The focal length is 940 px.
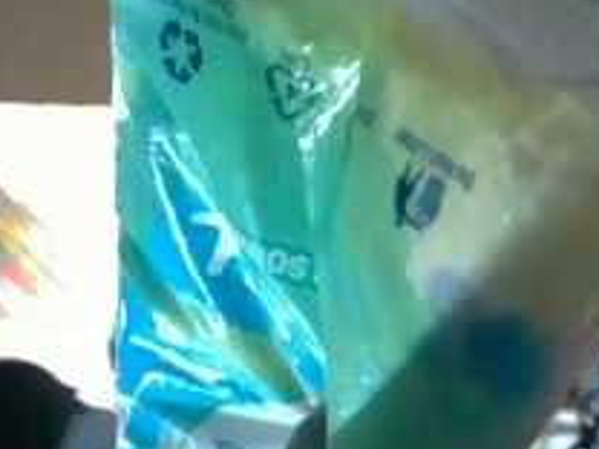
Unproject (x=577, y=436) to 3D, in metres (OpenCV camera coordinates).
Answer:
(0.190, 0.143, 0.635)

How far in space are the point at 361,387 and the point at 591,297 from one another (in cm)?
1.9

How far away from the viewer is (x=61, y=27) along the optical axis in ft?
3.37

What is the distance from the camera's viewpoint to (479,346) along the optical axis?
70mm

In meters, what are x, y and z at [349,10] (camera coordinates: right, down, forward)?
(0.005, -0.019, 0.080)

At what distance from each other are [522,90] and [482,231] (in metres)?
0.01

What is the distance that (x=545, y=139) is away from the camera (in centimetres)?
6.7

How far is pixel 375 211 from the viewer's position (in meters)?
0.07

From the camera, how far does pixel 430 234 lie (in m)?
0.07

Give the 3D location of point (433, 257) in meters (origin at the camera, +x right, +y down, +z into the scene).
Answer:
(0.010, 0.002, 0.071)

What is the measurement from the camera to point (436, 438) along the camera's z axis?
2.90 inches

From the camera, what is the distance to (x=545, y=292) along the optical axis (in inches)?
2.70

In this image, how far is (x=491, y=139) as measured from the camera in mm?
69

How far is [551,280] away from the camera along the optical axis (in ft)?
0.22
